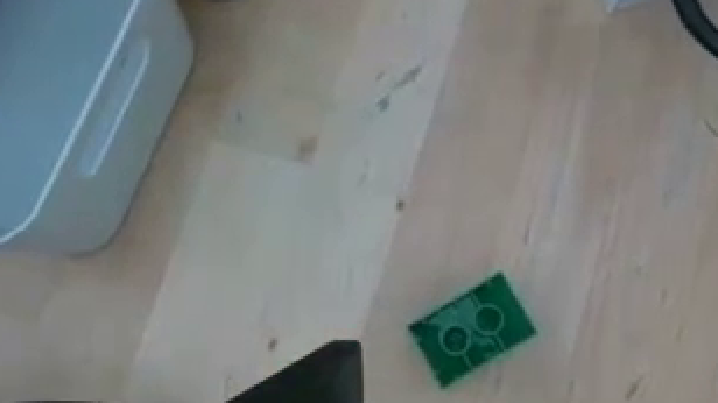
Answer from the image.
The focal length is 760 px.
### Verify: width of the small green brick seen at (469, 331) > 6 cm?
no

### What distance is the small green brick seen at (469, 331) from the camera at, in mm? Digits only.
324

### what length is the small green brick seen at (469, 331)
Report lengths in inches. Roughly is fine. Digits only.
2

